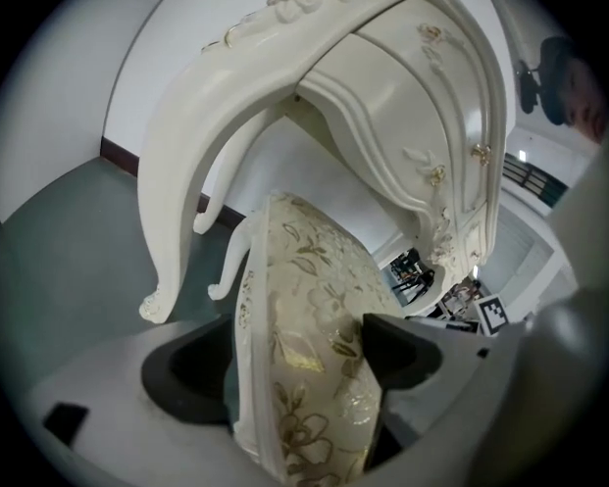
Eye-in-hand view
1. Camera-to-pixel [341, 346] range?
A) 0.202 m
B) 0.091 m
C) 0.136 m
D) 0.061 m
B)
2. Depth estimate for the fat bench leg @ [172, 238], please.
A) 0.139 m
B) 0.304 m
C) 0.063 m
A)
3. What distance is there between the fat bench leg @ [172, 238] and pixel [398, 157]?
A) 0.029 m
B) 0.246 m
C) 0.121 m
D) 0.060 m
B)
